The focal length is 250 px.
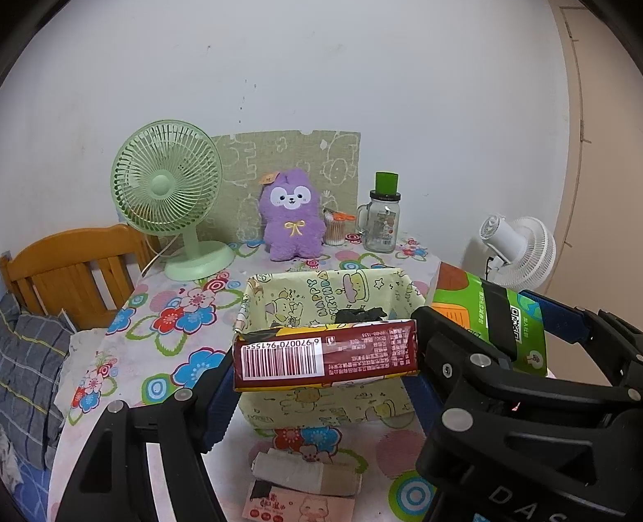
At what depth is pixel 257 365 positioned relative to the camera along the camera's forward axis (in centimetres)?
8.4

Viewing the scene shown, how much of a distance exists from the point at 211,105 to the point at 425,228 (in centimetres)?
70.1

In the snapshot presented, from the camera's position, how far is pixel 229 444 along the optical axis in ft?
0.63

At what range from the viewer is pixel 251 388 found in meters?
0.08

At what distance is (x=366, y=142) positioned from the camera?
0.61 m

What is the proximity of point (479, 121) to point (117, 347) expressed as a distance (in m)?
1.08

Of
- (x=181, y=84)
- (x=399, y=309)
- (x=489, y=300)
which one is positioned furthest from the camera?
(x=181, y=84)

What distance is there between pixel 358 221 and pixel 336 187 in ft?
0.36

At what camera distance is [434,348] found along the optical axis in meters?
0.08

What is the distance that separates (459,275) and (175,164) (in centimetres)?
42.4

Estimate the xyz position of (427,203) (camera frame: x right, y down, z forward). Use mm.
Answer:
(322, -181, 714)

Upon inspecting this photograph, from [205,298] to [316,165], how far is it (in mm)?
413

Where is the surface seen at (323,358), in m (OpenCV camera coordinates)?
(0.001, 0.035, 0.086)

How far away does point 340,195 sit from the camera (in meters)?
0.66

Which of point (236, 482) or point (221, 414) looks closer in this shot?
point (221, 414)

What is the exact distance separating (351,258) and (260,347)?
483 mm

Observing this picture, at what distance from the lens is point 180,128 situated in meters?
0.33

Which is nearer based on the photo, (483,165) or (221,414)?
(221,414)

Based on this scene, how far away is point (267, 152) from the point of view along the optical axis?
0.57 metres

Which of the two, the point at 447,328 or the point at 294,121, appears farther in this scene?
the point at 294,121

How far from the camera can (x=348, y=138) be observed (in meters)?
0.59

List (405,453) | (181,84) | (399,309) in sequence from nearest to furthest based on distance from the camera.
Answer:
1. (405,453)
2. (399,309)
3. (181,84)

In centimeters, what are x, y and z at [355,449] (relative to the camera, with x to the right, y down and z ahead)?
(3.2, 18.1, 19.3)
